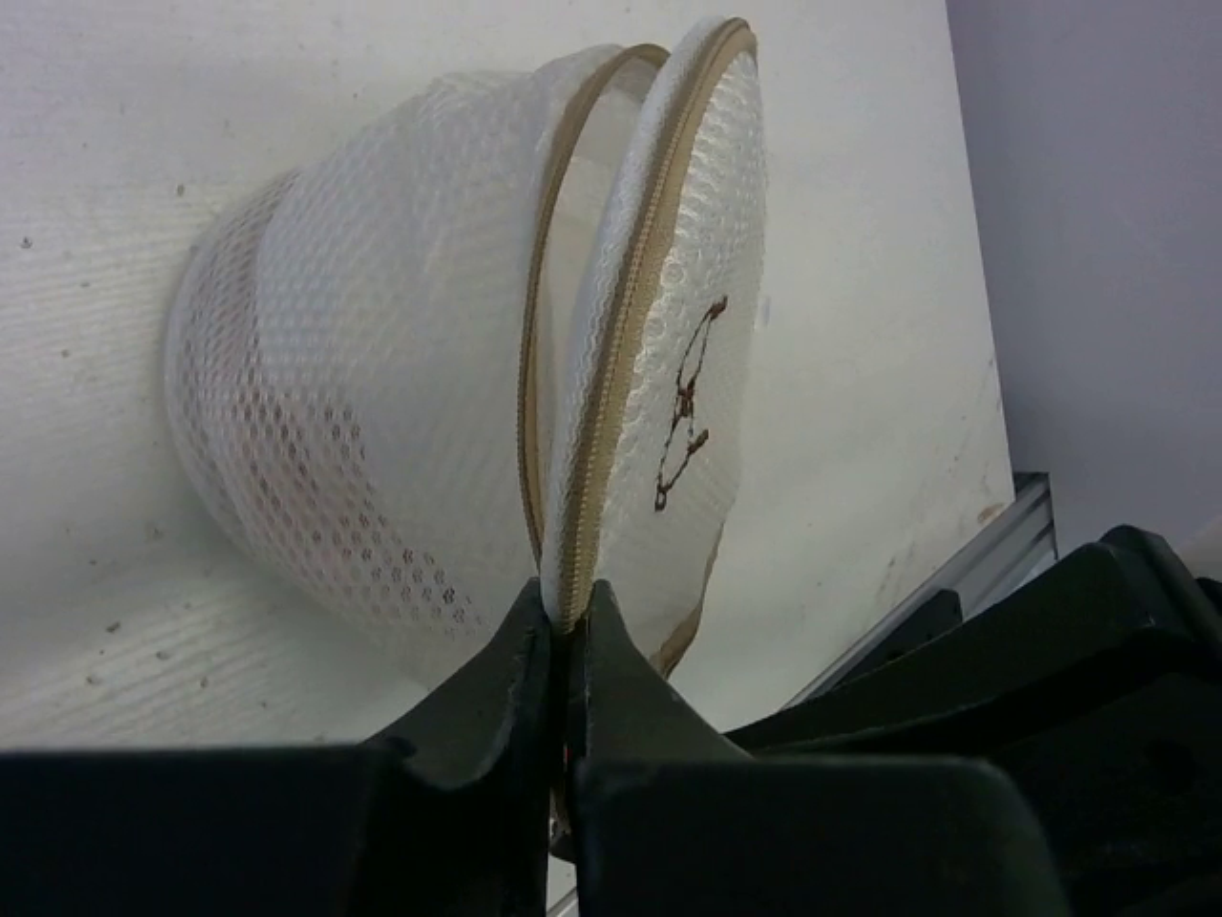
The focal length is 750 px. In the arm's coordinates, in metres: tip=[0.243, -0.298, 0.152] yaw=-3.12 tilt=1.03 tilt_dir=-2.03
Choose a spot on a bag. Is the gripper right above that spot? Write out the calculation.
Bag: pixel (365, 383)
Where the gripper would land: (515, 574)
Offset right in the picture ≈ -0.026 m
Offset up in the picture ≈ 0.043 m
Picture right, in the arm's axes = (cos(yaw), sin(yaw)) = (cos(-3.12), sin(-3.12)) = (-1.000, -0.022)
Picture up, in the arm's axes = (-sin(yaw), cos(yaw)) = (0.022, -1.000)
Move = offset right × picture right + offset up × picture up = -0.026 × (-1.000, -0.022) + 0.043 × (0.022, -1.000) = (0.027, -0.042) m
New position = tip + move = (0.243, -0.298) + (0.027, -0.042) = (0.270, -0.340) m
Distance to move = √(0.027² + (-0.042)²) = 0.050 m
Lined up (within 0.02 m)? 0.050 ≥ 0.02, so no
